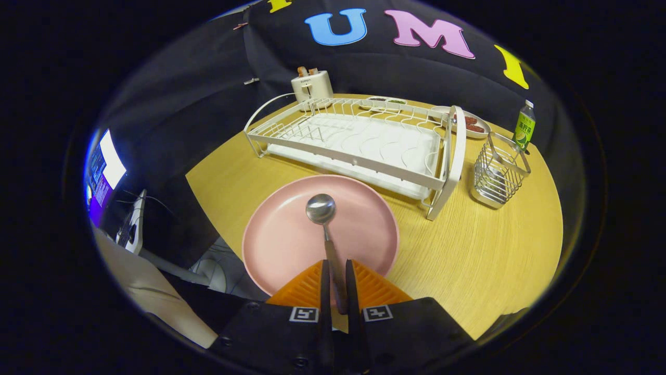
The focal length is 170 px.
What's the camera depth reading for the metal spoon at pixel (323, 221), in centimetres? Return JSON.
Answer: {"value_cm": 22.5}
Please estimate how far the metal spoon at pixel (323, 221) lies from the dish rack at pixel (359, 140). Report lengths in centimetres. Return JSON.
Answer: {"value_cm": 23.8}
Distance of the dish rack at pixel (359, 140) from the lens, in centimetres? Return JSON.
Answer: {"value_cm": 36.6}
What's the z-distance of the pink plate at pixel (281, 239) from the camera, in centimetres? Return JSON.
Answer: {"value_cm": 21.5}
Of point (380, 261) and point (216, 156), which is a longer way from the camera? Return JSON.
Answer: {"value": "point (216, 156)"}
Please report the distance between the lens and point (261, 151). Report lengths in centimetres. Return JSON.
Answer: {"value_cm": 41.5}
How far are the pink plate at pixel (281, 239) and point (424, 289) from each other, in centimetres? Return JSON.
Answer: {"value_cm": 19.6}
